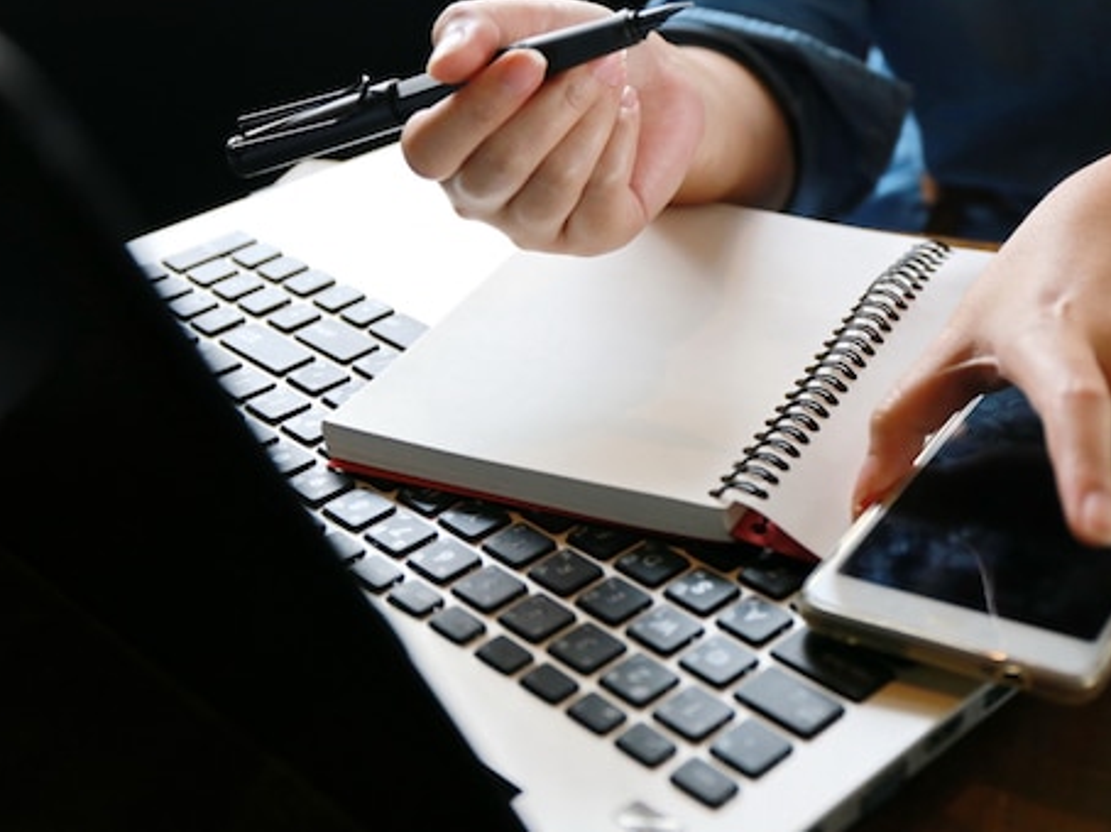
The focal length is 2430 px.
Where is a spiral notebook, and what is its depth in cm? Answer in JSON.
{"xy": [686, 375], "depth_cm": 67.5}
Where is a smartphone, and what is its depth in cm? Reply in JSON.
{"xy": [984, 564], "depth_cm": 57.8}
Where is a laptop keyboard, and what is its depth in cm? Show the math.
Location: (520, 571)
Opposite edges: (152, 277), (791, 747)
Span in the image = √((791 - 152)² + (747 - 277)²) = 793 px
Real span ≈ 19.8 cm
Depth = focal length × real span / span in the image = 2430 × 19.8 / 793 = 60.7 cm
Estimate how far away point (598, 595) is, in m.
0.60
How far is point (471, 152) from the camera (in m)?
0.69
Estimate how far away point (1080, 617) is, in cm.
56.1
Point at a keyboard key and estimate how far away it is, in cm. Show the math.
Location: (835, 664)
Opposite edges: (776, 644), (889, 681)
Span in the image = √((889 - 776)² + (681 - 644)²) = 119 px
Real span ≈ 2.8 cm
Depth = focal length × real span / span in the image = 2430 × 2.8 / 119 = 57.2 cm
